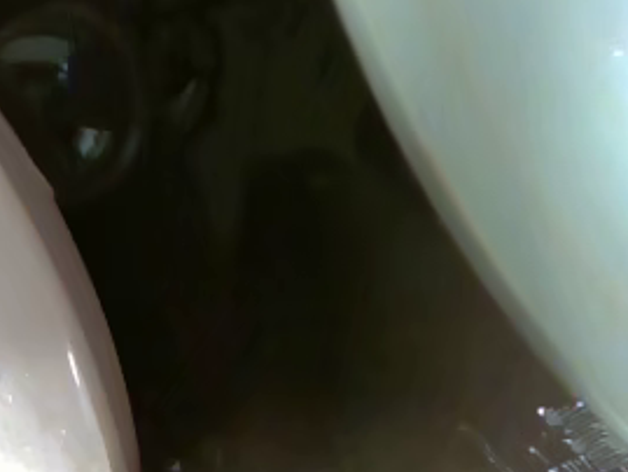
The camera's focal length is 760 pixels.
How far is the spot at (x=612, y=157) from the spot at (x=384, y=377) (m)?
Roughly 0.033 meters
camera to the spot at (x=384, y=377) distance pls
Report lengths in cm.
Roughly 9.2 centimeters
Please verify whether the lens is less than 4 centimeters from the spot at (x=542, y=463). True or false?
False
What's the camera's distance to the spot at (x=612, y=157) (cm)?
Roughly 7.9 centimeters
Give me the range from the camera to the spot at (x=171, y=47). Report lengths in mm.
Roughly 84 millimeters
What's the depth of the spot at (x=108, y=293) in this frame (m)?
Roughly 0.093 meters
